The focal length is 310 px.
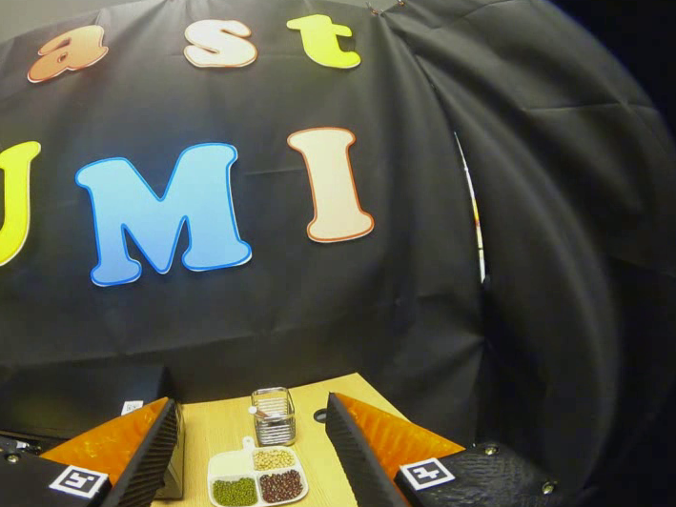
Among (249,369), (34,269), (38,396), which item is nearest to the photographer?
(38,396)

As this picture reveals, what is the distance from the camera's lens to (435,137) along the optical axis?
762mm

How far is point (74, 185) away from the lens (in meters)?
0.420

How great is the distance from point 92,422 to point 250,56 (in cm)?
88.1

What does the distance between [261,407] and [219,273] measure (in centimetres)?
30.9

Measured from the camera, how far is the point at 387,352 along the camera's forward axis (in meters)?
0.783

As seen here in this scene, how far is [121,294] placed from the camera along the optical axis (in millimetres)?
478

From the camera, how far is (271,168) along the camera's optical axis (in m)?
0.607

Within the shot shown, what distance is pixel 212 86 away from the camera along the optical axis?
1.772ft

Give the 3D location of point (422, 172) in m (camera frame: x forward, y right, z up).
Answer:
(0.758, 0.233, 0.237)

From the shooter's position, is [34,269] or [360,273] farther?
[360,273]

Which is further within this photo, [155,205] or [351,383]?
[351,383]

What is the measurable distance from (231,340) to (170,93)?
628 mm

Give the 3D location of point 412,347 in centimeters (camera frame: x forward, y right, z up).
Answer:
(78.4, 21.6, -27.7)

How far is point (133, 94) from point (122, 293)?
19.37 inches

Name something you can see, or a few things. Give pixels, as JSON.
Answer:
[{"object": "small glass jar", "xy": [274, 415]}]

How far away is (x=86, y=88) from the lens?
406 mm

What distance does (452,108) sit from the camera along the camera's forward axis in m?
0.739
